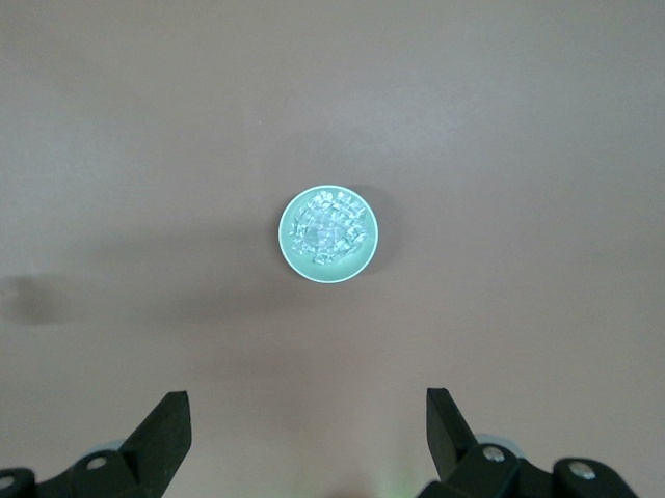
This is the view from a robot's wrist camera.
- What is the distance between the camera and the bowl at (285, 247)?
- Somewhere near 56.0 centimeters.
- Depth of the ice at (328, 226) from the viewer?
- Roughly 56.6 centimeters from the viewpoint.
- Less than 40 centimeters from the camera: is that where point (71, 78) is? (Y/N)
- N.
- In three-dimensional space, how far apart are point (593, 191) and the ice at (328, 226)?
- It's about 38.5 centimeters.
